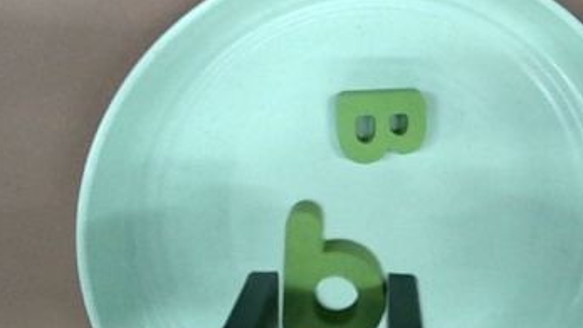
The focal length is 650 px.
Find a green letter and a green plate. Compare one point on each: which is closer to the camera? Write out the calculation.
Green letter: at (316, 258), depth ≈ 15.3 cm
Green plate: at (451, 137), depth ≈ 23.4 cm
Compare the depths: 15.3 < 23.4
Closer to the camera: green letter
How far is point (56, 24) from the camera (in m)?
0.222
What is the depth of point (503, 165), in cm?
23.8
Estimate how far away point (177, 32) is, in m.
0.198
